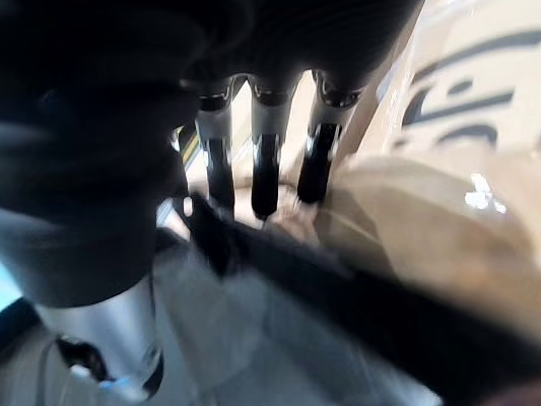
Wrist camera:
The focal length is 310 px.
Prompt: Estimate the camera's range to the spot at column 448, row 312. No need to be exact. Reply in plain English.
Response: I'd estimate 7 cm.

Prompt: Depth order question: does the spot at column 239, row 43 come after the spot at column 444, row 252 going away from the camera?
Response: nope

Prompt: between the spot at column 401, row 205 and the spot at column 479, row 198 which is further from camera
Reply in plain English.
Response: I think the spot at column 401, row 205.

Prompt: What's the distance from my viewpoint to the spot at column 413, row 203? No need to be exact. Reply in plain English.
Response: Approximately 10 cm.

